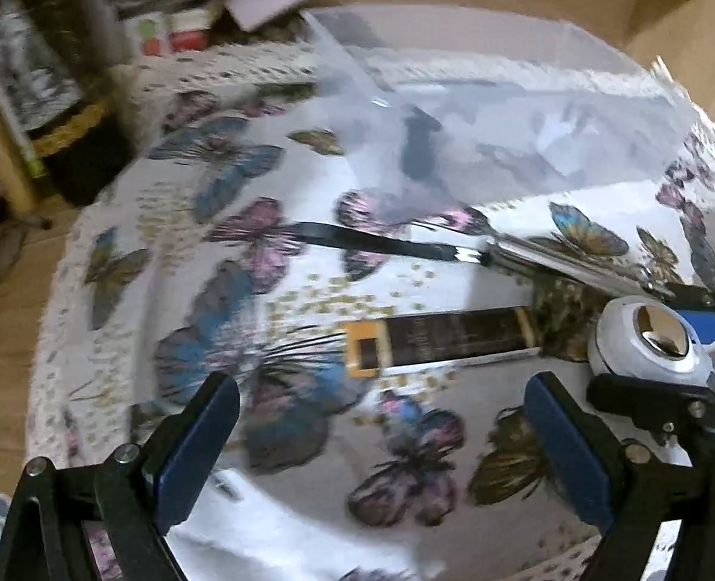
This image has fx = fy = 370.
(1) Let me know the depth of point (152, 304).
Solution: roughly 5.9 inches
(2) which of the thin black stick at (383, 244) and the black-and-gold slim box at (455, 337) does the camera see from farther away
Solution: the thin black stick
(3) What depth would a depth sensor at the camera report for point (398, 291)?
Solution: roughly 6.3 inches
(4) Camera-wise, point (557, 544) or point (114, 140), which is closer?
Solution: point (557, 544)
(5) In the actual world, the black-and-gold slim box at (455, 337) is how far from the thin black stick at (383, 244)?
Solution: roughly 2.3 inches
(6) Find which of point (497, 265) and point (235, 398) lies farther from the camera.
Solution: point (497, 265)
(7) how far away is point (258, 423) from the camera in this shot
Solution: roughly 4.9 inches
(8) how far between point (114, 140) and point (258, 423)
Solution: roughly 8.4 inches
